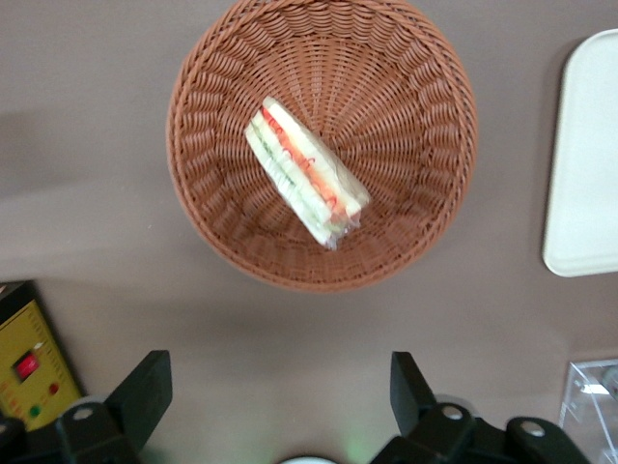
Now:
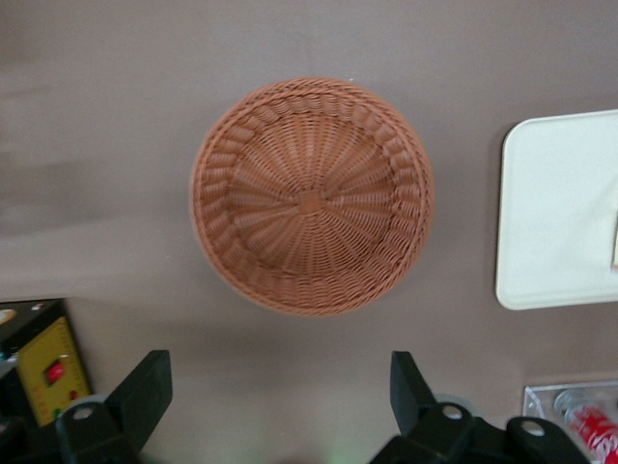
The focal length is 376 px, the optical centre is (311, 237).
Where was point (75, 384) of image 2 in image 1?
[56, 376]
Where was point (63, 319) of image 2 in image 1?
[33, 304]
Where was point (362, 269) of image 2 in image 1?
[384, 233]
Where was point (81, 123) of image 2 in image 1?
[23, 59]
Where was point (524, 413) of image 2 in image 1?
[568, 391]
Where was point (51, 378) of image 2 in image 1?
[24, 372]
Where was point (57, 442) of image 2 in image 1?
on the gripper
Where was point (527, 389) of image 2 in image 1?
[573, 365]
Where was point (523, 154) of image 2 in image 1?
[590, 80]
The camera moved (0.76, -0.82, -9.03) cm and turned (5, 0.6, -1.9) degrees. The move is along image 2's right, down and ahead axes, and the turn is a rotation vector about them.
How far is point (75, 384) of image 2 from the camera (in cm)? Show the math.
Same point in image 1: (56, 376)
Lens distortion: small
With the camera's turn undone = (56, 376) rotated by (-5, -0.6, 1.9) degrees = (36, 407)
Parallax in x = 36 - 75 = -39 px
Pixels from centre = 36 - 311 = -275 px
Depth = (focal length * move right - pixels from centre * move ahead) / parallax = (376 * 0.76 - (-275) * (-9.03)) / (-39) = (285.76 - 2483.25) / (-39) = -2197.49 / (-39) = 56.3 cm
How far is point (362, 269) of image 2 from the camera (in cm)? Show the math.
Same point in image 1: (384, 233)
Lens distortion: small
With the camera's turn undone = (384, 233) rotated by (-5, -0.6, 1.9) degrees = (380, 268)
Parallax in x = 380 - 362 = 18 px
Pixels from centre = 380 - 311 = 69 px
Depth = (focal length * move right - pixels from centre * move ahead) / parallax = (376 * 0.76 - 69 * (-9.03)) / 18 = (285.76 - (-623.07)) / 18 = 908.83 / 18 = 50.5 cm
